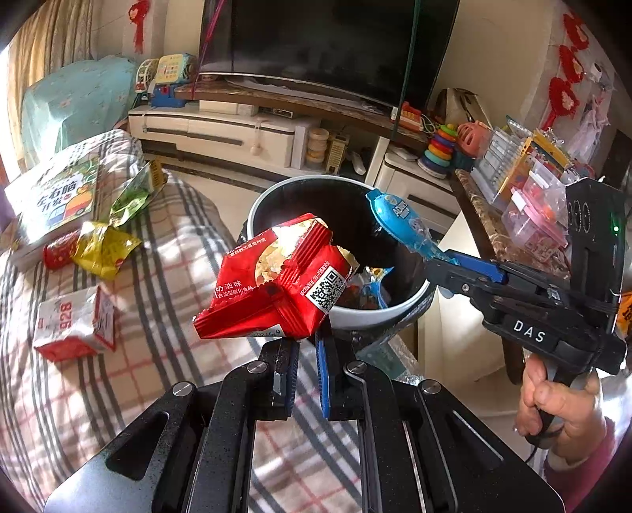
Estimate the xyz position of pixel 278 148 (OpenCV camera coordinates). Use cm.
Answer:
(-11.6, -50.7, 102.6)

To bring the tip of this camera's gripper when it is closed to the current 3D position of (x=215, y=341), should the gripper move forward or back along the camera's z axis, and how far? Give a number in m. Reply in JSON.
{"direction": "forward", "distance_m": 0.046}

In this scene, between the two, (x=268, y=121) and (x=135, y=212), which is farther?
(x=268, y=121)

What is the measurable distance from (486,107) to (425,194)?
2.063 feet

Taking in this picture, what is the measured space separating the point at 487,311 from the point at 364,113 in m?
1.05

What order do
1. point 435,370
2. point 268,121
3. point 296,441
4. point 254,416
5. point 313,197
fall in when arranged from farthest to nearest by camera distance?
point 268,121, point 435,370, point 313,197, point 296,441, point 254,416

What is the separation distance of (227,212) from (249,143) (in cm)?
34.8

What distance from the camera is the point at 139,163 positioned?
31.9 cm

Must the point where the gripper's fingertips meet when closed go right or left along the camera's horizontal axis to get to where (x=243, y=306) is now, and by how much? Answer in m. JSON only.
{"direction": "left", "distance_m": 0.024}

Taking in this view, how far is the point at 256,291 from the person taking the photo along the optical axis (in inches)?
3.80

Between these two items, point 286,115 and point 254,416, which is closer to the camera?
point 254,416

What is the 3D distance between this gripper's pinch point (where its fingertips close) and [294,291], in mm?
39

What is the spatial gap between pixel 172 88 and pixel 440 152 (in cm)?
142.6

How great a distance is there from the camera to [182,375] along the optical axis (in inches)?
5.96

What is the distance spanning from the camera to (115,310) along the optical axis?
6.48 inches

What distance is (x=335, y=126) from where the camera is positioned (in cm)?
108.9

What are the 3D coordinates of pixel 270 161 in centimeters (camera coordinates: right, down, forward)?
(-15.8, -46.6, 108.5)

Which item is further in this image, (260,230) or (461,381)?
(461,381)

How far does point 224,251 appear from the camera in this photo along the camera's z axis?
228 mm

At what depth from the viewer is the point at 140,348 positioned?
0.15 m

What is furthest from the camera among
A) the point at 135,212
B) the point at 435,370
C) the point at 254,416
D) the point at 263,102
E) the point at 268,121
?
the point at 268,121

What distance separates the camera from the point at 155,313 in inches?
6.90

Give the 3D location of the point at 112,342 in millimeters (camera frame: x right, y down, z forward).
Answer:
(-155, 68, 144)

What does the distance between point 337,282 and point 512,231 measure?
1.948 ft

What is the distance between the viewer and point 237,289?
0.10 meters

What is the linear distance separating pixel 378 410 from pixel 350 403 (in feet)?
0.04

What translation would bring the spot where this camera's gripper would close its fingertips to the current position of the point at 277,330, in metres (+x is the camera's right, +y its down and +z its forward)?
(-0.011, -0.006, -0.035)
